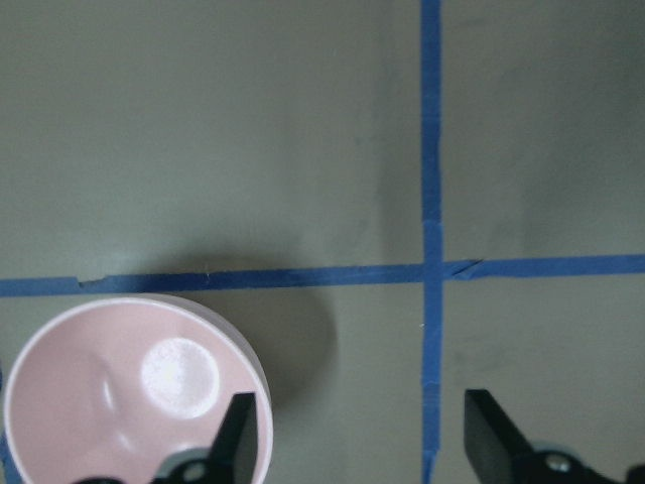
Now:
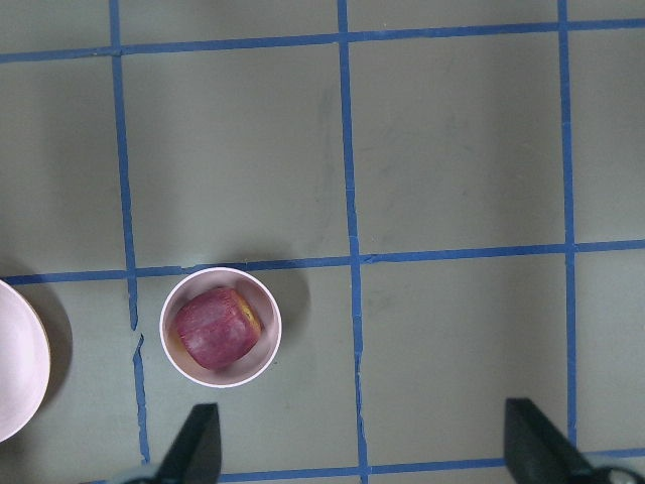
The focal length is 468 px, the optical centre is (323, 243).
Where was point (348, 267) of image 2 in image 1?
[418, 287]
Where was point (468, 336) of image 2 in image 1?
out of view
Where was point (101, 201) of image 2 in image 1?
out of view
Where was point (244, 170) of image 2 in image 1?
[199, 76]
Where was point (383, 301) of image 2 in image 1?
[488, 358]
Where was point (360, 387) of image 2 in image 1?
out of view
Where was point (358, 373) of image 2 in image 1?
out of view
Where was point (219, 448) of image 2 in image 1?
on the gripper
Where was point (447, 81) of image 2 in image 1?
out of view
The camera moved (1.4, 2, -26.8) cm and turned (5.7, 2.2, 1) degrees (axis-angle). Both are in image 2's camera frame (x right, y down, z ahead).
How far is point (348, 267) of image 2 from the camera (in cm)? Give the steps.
In image 1: (418, 287)
Lens distortion: small
With the camera's turn undone = (418, 287) rotated by (-5.7, -2.2, -1) degrees = (402, 333)
Shift in y = 333 - 267 = 66 px
Pixels from centre = 333 - 243 = 90 px
Depth = (focal length * move down - pixels from centre * move ahead) / shift = (468 * 2 - 90 * (-26.8)) / 66 = (936 - (-2412)) / 66 = 3348 / 66 = 50.7 cm
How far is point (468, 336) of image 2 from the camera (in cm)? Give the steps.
In image 1: out of view, so can't triangulate
Depth: about 51.5 cm
